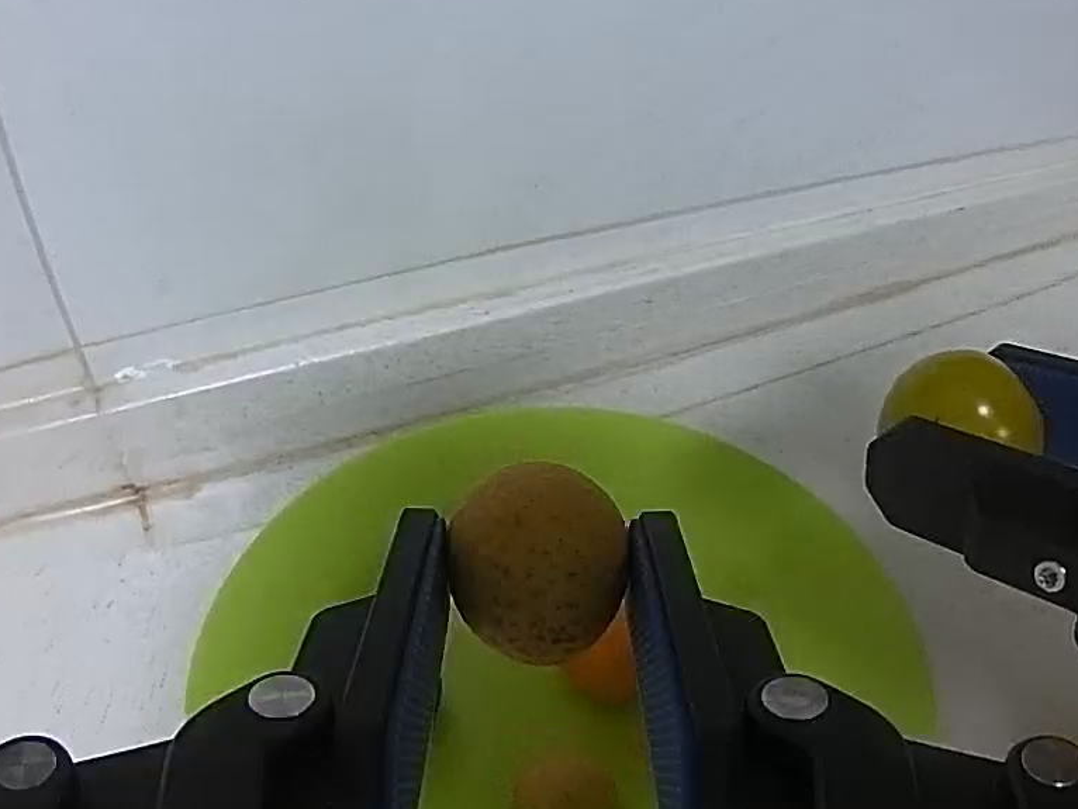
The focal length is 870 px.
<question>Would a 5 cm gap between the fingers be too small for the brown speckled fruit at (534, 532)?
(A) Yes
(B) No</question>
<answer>B</answer>
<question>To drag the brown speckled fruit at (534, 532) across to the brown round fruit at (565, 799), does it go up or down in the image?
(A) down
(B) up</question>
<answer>A</answer>
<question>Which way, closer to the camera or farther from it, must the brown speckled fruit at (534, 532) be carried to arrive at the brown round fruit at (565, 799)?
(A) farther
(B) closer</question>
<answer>A</answer>
